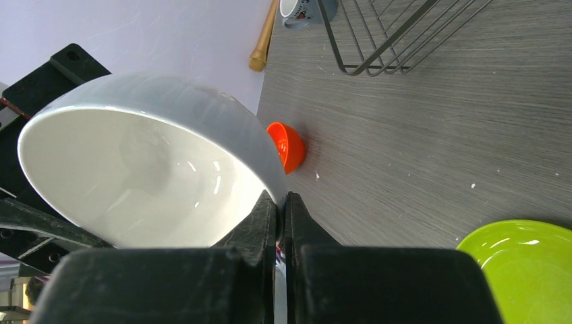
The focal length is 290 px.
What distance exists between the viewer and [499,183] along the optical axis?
0.958 feet

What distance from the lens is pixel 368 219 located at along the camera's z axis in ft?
1.434

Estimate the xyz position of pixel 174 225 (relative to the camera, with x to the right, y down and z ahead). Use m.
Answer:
(-0.070, 0.038, 0.180)

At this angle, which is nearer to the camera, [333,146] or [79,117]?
[79,117]

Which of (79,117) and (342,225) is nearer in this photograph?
(79,117)

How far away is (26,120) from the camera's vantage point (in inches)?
8.18

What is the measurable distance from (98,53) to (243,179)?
0.682 meters

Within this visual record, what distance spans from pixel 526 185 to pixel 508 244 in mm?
58

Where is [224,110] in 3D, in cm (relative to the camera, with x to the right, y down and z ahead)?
(-2.3, -2.0, 10.8)

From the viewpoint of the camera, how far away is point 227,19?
76.3cm

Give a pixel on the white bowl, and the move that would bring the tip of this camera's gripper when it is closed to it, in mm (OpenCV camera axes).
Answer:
(135, 169), offset (-86, -13, 20)

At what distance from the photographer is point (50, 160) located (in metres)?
0.132

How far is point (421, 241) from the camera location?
0.360 m

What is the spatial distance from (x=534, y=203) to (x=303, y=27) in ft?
1.707

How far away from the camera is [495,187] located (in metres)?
0.295

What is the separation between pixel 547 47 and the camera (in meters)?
0.265

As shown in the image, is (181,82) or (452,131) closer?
(181,82)

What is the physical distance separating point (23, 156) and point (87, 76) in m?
0.120
